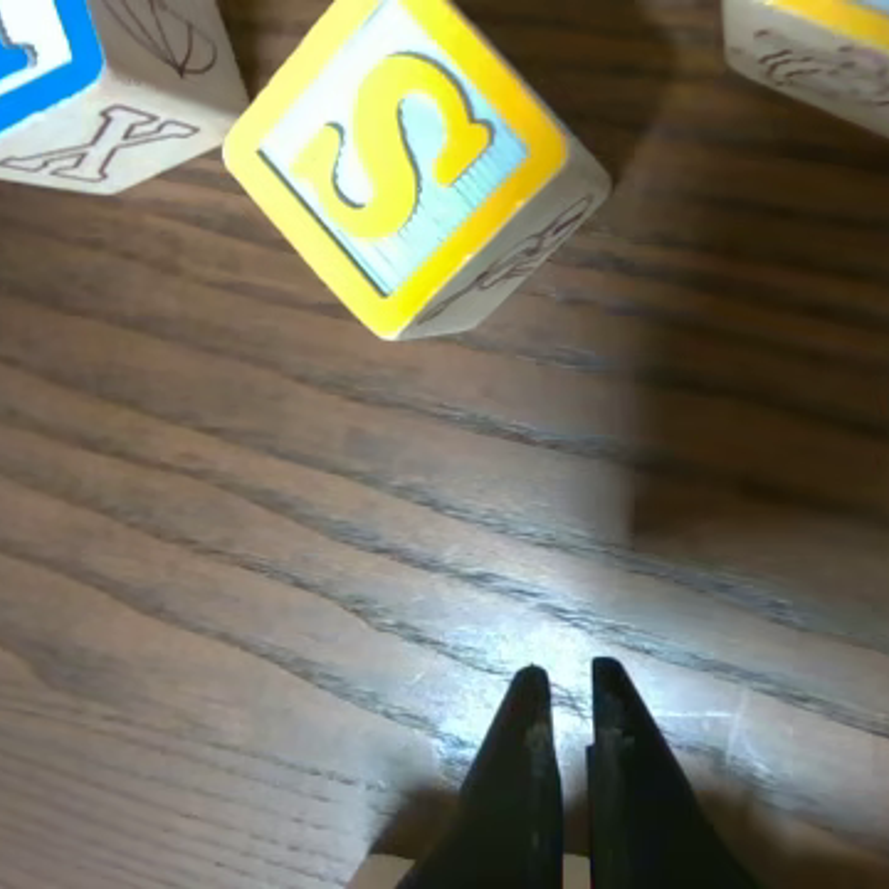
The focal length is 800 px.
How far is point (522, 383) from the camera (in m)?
0.117
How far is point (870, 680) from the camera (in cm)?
11.2
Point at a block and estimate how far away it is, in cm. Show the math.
Pixel: (403, 159)
Endpoints: (305, 259), (508, 67)
Size in the image = sqrt((508 - 305)**2 + (259 - 67)**2) = 279 px
Real size ~ 3.0 cm
Depth = focal length * real size / size in the image = 800 * 3.0 / 279 = 8.6 cm
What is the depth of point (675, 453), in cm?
11.3
